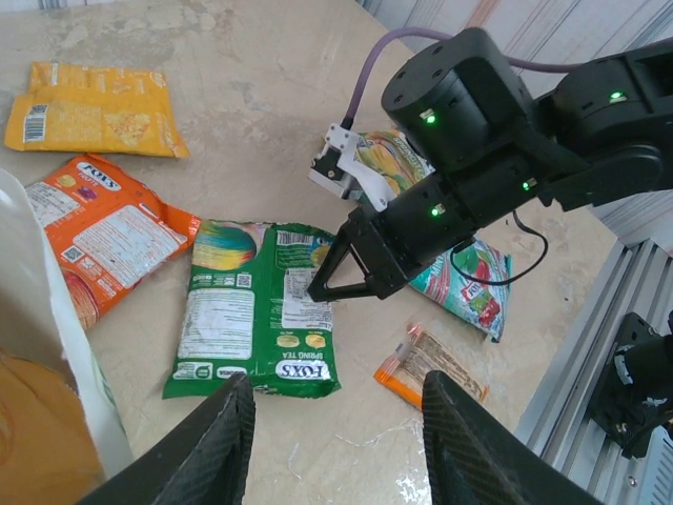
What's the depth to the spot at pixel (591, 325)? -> 53.0 centimeters
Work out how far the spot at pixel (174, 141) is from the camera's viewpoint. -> 42.6 centimeters
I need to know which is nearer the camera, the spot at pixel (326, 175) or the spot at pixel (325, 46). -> the spot at pixel (326, 175)
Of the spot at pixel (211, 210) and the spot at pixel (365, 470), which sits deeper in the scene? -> the spot at pixel (211, 210)
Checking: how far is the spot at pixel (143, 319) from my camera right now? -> 33.7 centimeters
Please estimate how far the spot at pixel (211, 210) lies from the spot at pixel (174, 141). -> 8.6 centimeters
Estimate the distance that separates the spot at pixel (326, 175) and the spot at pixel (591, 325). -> 42.8 centimeters
